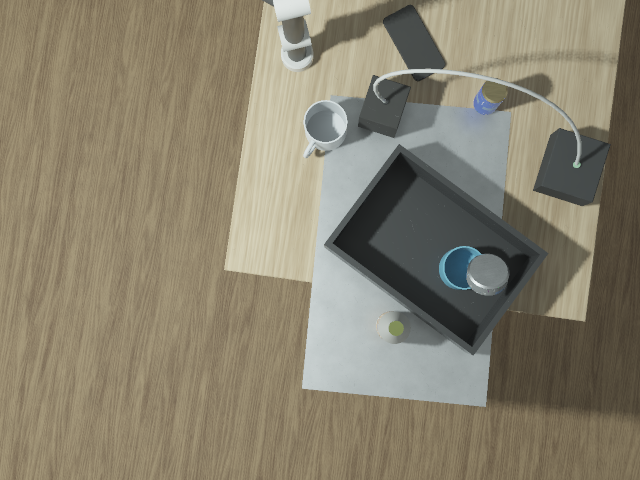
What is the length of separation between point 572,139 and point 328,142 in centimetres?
51.0

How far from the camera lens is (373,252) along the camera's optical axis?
2116 mm

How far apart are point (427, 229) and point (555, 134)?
0.337 m

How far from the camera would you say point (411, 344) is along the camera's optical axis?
6.905 ft

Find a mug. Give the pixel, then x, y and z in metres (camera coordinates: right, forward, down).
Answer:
(324,126), at (0.010, 2.134, -0.249)

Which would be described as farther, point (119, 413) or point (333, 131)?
point (119, 413)

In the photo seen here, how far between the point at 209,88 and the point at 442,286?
1.156 metres

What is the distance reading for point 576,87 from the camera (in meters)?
2.137

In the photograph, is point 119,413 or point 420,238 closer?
point 420,238

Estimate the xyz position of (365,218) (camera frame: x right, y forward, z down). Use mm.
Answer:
(99, 2121, -47)

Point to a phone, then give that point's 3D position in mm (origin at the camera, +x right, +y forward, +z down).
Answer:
(413, 41), at (206, 2141, -436)

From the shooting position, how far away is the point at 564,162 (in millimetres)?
2032

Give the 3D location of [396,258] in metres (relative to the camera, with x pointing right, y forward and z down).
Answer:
(0.166, 2.114, 0.040)

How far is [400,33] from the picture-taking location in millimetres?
2142

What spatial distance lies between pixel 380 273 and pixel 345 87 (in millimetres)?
417

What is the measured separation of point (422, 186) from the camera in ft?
6.966

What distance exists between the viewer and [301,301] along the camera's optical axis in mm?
2882

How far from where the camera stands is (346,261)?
2.010 meters
